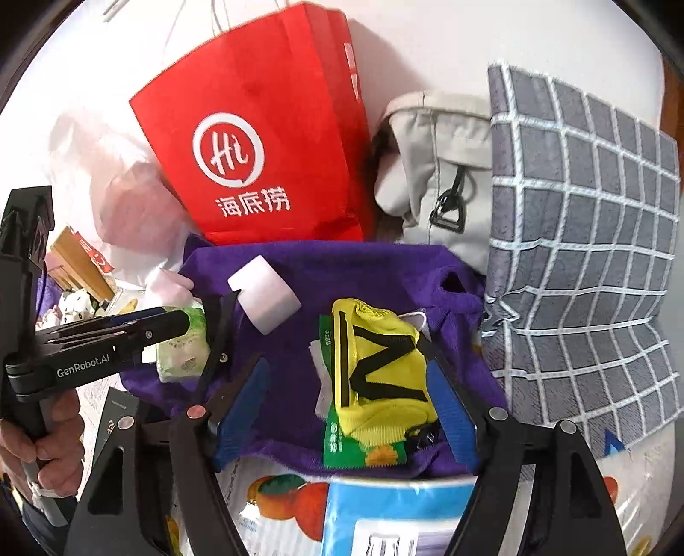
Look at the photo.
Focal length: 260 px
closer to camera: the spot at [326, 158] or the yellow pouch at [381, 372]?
yellow pouch at [381, 372]
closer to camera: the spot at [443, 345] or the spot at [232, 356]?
spot at [443, 345]
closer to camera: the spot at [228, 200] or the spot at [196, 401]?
spot at [196, 401]
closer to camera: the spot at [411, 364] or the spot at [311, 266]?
spot at [411, 364]
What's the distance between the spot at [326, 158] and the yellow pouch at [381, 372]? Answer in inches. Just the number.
7.1
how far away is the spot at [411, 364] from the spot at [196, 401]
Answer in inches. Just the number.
7.4
